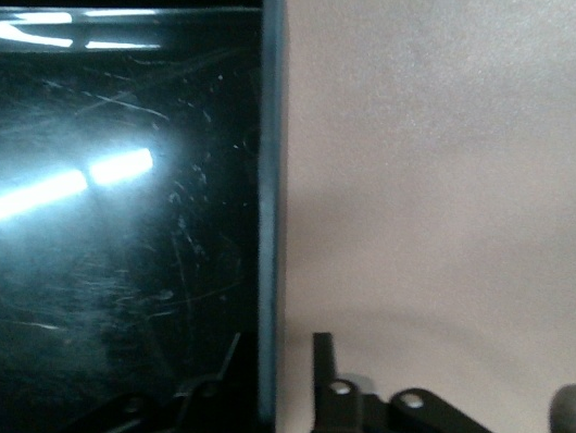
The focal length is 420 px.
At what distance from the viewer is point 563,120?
0.176 metres

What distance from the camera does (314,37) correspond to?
18.2cm

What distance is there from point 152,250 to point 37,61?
0.088 meters

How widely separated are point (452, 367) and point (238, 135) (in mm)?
148

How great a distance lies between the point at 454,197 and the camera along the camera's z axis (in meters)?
0.187

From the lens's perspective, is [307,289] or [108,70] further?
[307,289]

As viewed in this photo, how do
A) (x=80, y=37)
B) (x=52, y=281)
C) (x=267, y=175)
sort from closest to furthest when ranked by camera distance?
(x=267, y=175) → (x=80, y=37) → (x=52, y=281)

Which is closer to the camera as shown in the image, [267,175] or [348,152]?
[267,175]

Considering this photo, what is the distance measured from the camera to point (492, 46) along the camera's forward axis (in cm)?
17.4

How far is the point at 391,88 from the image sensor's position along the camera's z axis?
18.2 cm

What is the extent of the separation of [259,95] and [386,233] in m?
0.084

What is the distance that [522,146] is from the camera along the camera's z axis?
0.590ft

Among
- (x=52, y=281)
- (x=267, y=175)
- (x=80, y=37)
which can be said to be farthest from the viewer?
(x=52, y=281)

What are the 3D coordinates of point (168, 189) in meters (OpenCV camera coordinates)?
(-0.050, -0.011, 0.180)

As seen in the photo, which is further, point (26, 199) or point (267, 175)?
point (26, 199)

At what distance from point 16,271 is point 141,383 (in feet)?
0.237

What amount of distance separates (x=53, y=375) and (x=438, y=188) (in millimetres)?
192

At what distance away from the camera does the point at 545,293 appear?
0.190m

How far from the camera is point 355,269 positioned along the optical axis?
19.8 centimetres

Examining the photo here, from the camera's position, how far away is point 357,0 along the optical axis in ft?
0.583

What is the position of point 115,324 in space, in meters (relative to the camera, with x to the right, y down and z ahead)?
(-0.075, 0.047, 0.190)

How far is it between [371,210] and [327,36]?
0.263 feet

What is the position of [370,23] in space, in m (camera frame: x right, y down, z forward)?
(0.036, -0.084, 0.179)
